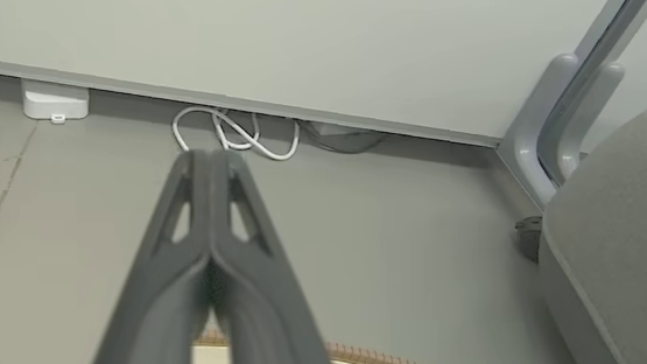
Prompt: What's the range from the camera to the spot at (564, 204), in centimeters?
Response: From where the picture was taken, the spot at (564, 204) is about 71.2 cm away.

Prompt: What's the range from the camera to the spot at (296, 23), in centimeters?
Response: From where the picture was taken, the spot at (296, 23) is about 74.9 cm away.

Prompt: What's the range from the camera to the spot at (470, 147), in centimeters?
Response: From where the picture was taken, the spot at (470, 147) is about 105.8 cm away.

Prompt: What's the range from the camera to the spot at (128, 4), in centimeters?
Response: From where the picture was taken, the spot at (128, 4) is about 68.4 cm away.

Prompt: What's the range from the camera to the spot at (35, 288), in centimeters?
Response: From where the picture was taken, the spot at (35, 288) is about 57.1 cm away.

